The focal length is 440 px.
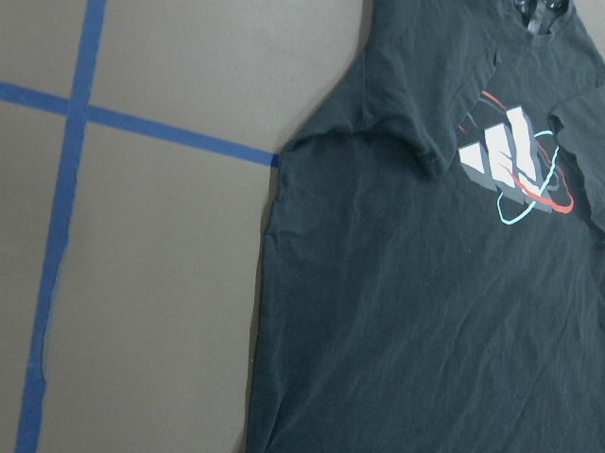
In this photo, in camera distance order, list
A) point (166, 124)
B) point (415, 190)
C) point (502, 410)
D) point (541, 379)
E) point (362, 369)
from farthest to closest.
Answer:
point (541, 379) → point (502, 410) → point (415, 190) → point (362, 369) → point (166, 124)

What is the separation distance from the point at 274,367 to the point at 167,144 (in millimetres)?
156

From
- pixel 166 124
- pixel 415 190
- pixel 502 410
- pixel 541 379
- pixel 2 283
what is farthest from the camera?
pixel 541 379

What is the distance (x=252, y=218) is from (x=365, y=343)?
0.129 meters

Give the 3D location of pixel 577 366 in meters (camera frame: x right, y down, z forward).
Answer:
(0.310, 0.156, 0.496)

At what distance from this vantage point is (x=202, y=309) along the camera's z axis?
26.8cm

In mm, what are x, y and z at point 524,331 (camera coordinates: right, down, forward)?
(225, 105, 447)

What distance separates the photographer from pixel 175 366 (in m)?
0.255

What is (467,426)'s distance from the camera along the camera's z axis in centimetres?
38.5

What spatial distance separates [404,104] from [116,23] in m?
0.214

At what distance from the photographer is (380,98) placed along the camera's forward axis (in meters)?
0.347

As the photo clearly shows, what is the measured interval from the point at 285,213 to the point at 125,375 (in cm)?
14.0

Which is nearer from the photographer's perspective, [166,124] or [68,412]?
[68,412]

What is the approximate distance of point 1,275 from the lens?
214mm

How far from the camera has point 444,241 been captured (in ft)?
1.287

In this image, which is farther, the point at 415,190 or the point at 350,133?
the point at 415,190

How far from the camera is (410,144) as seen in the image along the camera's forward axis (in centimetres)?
37.6

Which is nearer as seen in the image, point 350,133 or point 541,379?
point 350,133

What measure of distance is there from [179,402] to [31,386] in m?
0.077

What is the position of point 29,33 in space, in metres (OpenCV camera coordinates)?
(-0.145, -0.104, 0.231)

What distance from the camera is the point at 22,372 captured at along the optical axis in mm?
215

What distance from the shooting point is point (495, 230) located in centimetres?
43.7

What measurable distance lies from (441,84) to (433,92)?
0.048 feet
